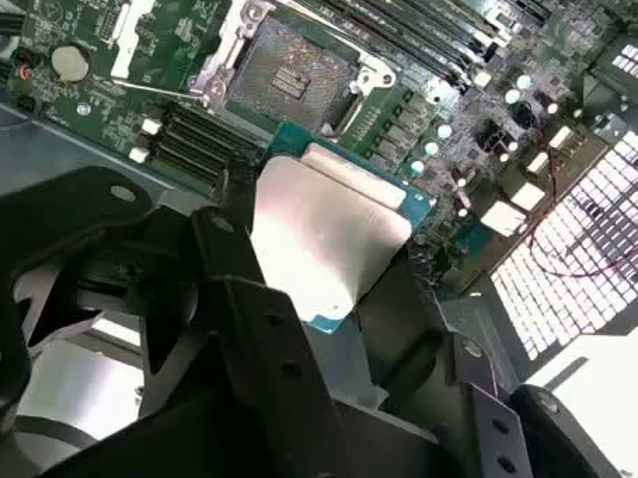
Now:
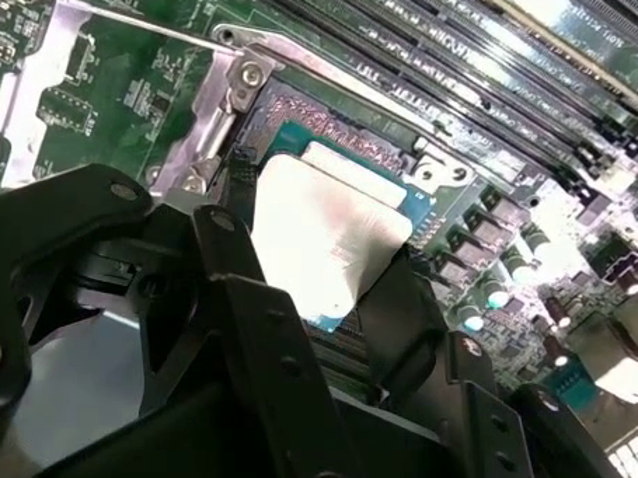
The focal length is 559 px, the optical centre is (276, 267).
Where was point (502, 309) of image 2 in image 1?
[422, 177]
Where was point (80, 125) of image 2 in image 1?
[146, 48]
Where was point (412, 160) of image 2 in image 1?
[356, 69]
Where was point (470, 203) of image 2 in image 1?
[395, 100]
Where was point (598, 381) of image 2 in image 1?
[482, 219]
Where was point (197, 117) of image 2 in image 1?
[221, 39]
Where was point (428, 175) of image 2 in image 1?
[366, 79]
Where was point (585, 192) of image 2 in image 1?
[463, 87]
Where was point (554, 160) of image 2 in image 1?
[445, 68]
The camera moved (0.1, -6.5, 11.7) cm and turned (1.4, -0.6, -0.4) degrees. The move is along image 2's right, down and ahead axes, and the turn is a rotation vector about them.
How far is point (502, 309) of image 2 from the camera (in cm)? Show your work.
Same point in image 1: (422, 177)
Lens distortion: small
Without the rotation = (422, 177) rotated by (-1.4, 0.6, 0.4) degrees = (428, 192)
Shift in y = 192 - 309 = -117 px
Pixels from centre = 192 - 267 = -75 px
Depth = (focal length * move down - pixels from centre * move ahead) / shift = (559 * (-6.5) - (-75) * 11.7) / (-117) = (-3633.5 - (-877.5)) / (-117) = -2756 / (-117) = 23.6 cm
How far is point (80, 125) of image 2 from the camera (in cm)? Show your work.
Same point in image 1: (146, 48)
Lens distortion: small
Without the rotation = (146, 48) rotated by (-1.4, 0.6, 0.4) degrees = (155, 63)
Shift in x = 155 - 80 = 75 px
Pixels from centre = 155 - 276 = -121 px
Depth = (focal length * move right - pixels from centre * move ahead) / shift = (559 * 0.1 - (-121) * 11.7) / 75 = (55.9 - (-1415.7)) / 75 = 1471.6 / 75 = 19.6 cm
